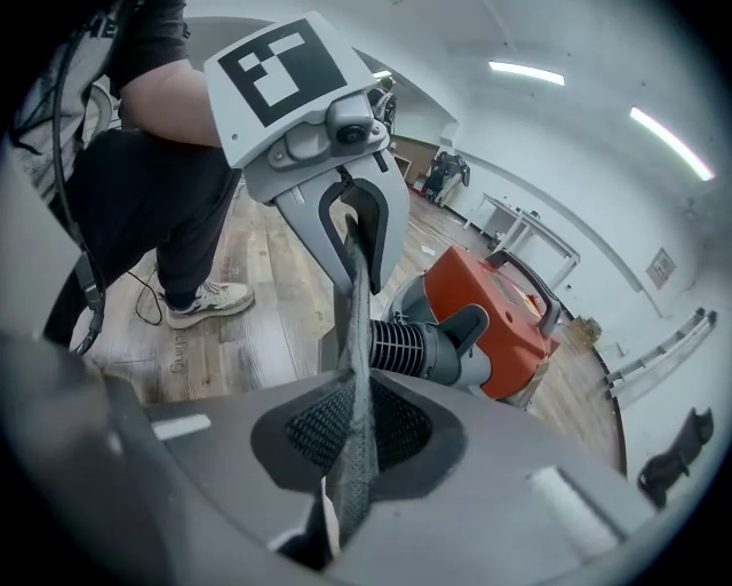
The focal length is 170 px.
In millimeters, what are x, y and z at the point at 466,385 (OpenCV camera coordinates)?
(104, 105, 152)

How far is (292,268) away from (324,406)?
2.328ft

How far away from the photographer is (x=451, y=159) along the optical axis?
116.65 inches

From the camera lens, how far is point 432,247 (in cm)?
147.5

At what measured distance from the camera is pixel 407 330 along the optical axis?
153mm

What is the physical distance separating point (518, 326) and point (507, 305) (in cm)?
3.0

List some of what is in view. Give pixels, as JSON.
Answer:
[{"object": "bag", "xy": [357, 332]}]

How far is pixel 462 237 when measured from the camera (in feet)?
7.47

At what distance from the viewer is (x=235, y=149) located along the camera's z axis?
0.207 ft

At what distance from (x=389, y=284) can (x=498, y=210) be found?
135.84 inches

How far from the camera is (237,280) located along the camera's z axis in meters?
0.55

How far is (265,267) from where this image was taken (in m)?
0.65

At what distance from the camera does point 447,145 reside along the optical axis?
3128 mm

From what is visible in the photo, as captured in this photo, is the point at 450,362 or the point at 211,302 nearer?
the point at 450,362

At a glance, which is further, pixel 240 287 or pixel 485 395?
pixel 240 287

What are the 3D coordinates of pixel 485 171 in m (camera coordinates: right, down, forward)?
(2.444, -2.340, 2.760)

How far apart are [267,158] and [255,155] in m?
0.01
